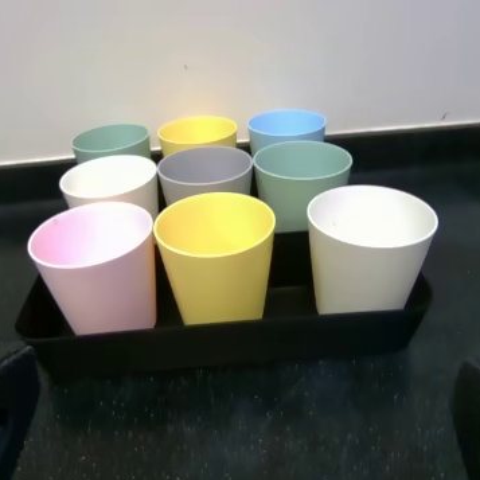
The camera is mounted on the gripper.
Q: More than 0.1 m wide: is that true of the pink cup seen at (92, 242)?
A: No.
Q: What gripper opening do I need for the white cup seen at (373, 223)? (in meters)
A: 0.074 m.
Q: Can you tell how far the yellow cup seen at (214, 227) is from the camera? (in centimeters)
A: 32.8 cm.
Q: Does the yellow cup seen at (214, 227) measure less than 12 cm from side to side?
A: Yes.
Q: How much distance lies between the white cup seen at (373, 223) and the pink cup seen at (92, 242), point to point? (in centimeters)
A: 21.1 cm.
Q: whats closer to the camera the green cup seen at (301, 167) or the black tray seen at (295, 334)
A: The black tray.
